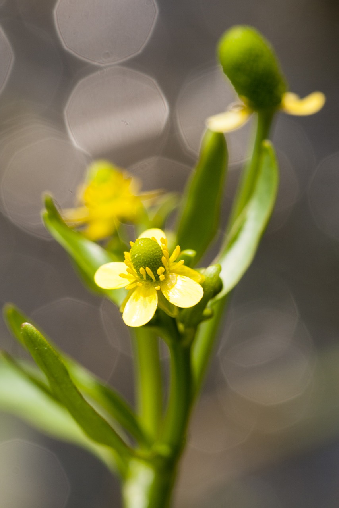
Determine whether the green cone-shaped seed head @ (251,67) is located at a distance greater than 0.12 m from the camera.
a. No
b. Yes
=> a. No
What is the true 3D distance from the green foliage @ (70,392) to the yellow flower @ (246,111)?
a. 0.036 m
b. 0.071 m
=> a. 0.036 m
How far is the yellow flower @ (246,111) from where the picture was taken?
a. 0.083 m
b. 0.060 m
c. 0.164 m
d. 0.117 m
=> a. 0.083 m
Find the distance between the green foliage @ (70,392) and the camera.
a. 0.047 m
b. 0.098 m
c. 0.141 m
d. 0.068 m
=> d. 0.068 m
